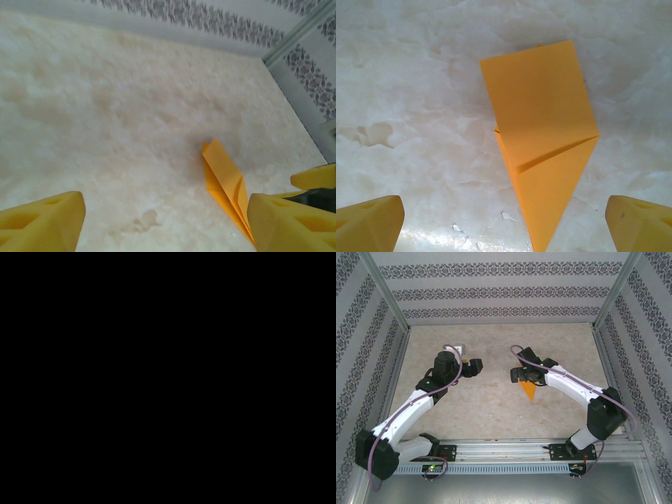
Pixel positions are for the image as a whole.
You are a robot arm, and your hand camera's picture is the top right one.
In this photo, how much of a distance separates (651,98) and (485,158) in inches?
6.96

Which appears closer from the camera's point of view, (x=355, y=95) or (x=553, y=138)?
(x=553, y=138)

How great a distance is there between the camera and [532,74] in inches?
7.29

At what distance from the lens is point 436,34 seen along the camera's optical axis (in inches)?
8.62

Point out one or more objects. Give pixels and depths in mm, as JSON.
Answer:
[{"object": "paper plane", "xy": [546, 132], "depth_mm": 190}]

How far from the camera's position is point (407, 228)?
210 mm

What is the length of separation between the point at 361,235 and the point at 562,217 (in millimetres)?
179

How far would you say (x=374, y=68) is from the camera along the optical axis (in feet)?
0.724

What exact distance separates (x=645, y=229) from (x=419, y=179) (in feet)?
0.648

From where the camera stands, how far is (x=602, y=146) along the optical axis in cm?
20.4

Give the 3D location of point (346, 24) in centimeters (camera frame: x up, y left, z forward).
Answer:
(11.5, 17.4, 22.5)

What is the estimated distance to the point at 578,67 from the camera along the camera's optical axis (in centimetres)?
20.0

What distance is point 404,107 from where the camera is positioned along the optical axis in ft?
0.711

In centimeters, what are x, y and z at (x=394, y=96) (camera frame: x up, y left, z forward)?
(3.4, 11.6, 21.8)

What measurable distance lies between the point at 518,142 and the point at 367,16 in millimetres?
215

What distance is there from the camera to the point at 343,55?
0.223m
